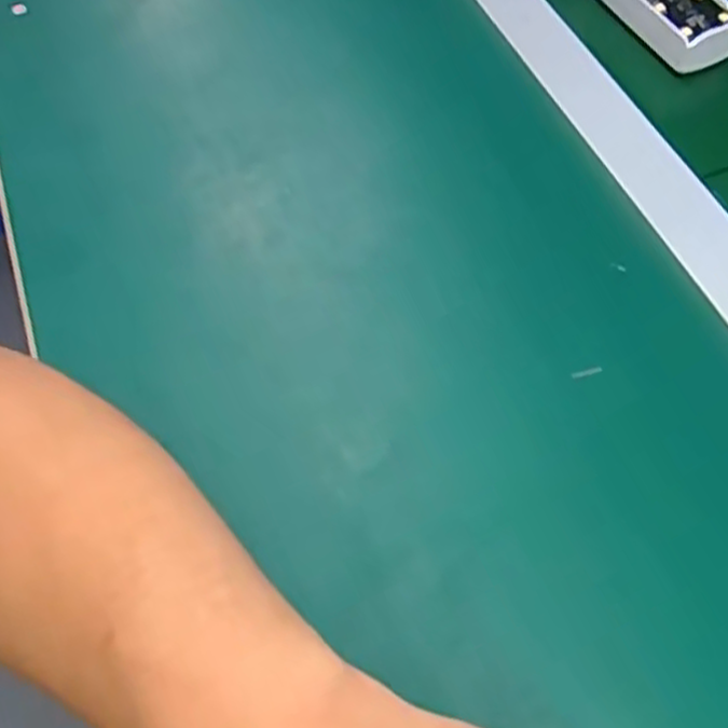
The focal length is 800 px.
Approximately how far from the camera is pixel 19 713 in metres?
1.029

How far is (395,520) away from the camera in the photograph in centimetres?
32.9

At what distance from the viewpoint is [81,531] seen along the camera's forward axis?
26.2 cm

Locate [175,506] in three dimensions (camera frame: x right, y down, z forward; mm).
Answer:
(-60, 45, 268)

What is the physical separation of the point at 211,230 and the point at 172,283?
0.034 meters

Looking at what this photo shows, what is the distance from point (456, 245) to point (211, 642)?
0.737 feet

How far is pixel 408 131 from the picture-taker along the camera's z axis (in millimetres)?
430

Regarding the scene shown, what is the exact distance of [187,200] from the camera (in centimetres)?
43.1

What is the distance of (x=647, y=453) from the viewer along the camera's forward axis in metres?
0.347

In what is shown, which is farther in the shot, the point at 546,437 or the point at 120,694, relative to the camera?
the point at 546,437

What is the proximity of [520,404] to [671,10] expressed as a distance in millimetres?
271

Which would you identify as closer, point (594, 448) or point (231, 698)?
point (231, 698)

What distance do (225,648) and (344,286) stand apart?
202 millimetres

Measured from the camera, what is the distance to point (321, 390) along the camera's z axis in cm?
36.2

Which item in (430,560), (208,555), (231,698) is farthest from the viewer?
(430,560)

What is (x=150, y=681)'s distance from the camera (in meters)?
0.233

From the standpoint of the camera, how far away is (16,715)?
1.027 metres

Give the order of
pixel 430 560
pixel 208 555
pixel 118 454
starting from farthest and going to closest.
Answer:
pixel 430 560 → pixel 118 454 → pixel 208 555

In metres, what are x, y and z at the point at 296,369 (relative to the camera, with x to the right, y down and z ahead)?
(-0.030, 0.002, 0.371)

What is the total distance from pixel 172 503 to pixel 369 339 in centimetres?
14.0

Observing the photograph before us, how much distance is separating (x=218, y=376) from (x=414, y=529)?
0.117 metres

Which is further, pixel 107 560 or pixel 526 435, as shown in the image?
pixel 526 435

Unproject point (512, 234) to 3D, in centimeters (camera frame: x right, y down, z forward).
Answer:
(7.3, -6.3, 38.3)
